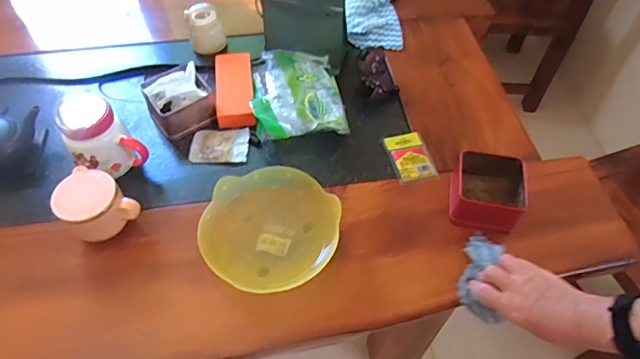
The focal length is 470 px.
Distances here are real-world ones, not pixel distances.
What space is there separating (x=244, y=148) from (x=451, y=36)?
1.613ft

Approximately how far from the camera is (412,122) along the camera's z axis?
81.3cm

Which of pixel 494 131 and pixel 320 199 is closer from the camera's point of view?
pixel 320 199

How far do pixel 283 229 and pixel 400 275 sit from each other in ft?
0.581

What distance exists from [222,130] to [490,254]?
47.9 cm

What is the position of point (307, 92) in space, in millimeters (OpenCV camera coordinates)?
(-21, -148, 785)

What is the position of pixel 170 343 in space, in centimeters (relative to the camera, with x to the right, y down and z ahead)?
(-19.0, 20.8, 60.5)

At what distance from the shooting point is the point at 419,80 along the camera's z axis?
87.3cm

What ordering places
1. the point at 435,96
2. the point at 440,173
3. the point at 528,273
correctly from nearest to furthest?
the point at 528,273 < the point at 440,173 < the point at 435,96

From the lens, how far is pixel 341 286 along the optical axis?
0.625 m

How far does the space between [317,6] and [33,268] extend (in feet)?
1.983

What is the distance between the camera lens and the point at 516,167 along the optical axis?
2.293 ft

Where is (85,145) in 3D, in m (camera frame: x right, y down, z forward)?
(-0.347, -0.050, 0.693)

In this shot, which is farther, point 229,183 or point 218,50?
point 218,50

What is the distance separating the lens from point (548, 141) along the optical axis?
183.2 centimetres

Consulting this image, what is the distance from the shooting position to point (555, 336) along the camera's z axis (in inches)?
21.63

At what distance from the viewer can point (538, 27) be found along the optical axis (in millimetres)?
1482

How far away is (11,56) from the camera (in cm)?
90.1

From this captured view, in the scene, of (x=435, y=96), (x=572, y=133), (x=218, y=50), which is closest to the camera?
(x=435, y=96)

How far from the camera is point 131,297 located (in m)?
0.639

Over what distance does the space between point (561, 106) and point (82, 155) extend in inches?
64.63

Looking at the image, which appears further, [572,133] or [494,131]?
[572,133]

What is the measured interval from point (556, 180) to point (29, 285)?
2.620 feet
